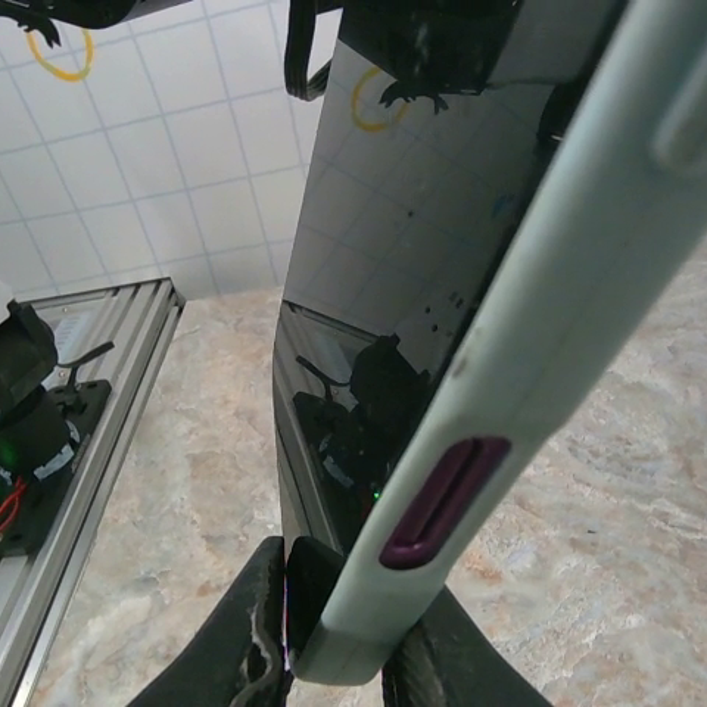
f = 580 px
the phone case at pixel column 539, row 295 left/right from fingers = 1.4 cm to the right
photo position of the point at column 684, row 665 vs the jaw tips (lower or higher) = lower
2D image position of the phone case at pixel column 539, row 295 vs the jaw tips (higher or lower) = higher
